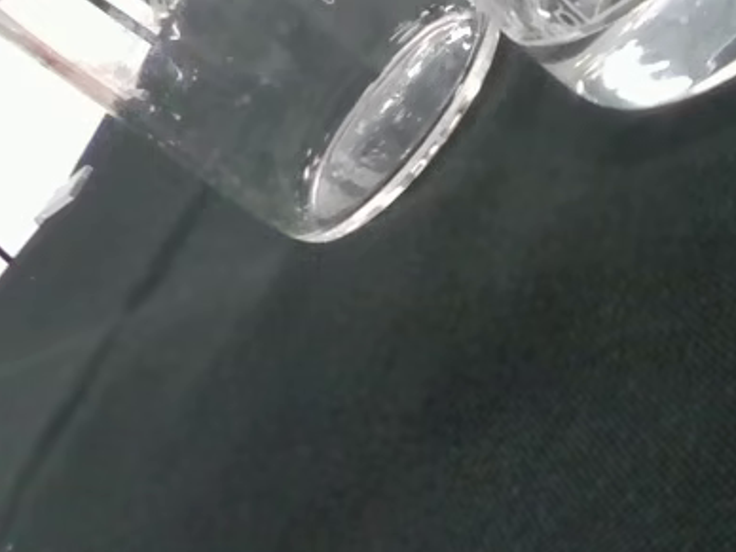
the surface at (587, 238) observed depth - 14.7 centimetres
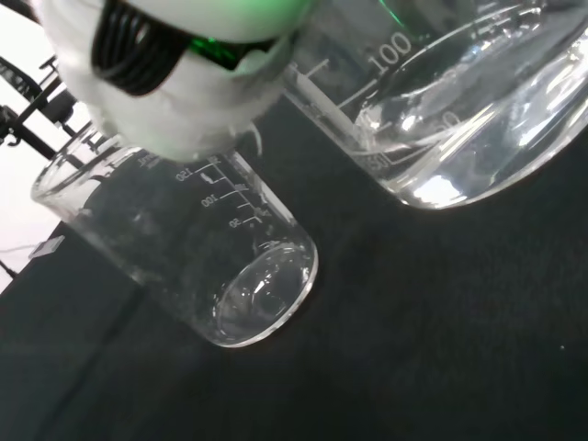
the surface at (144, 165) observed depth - 19.5 centimetres
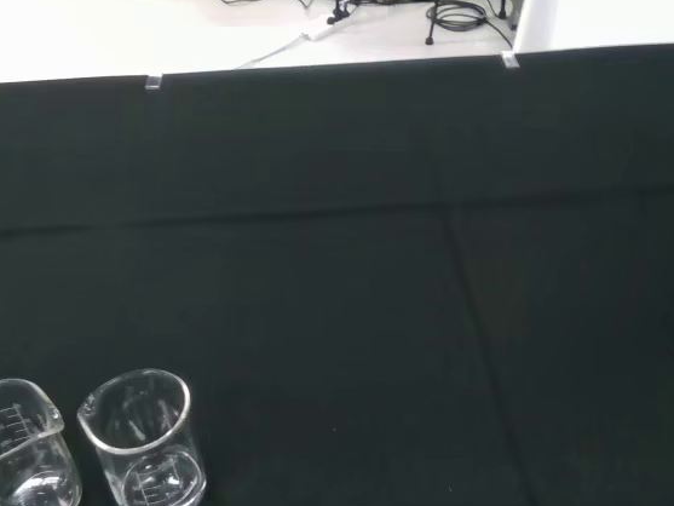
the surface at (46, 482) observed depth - 52.9 centimetres
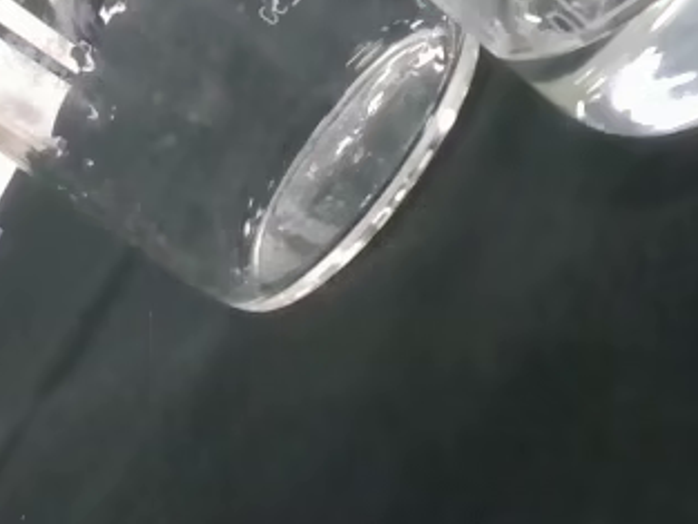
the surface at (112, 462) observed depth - 23.2 centimetres
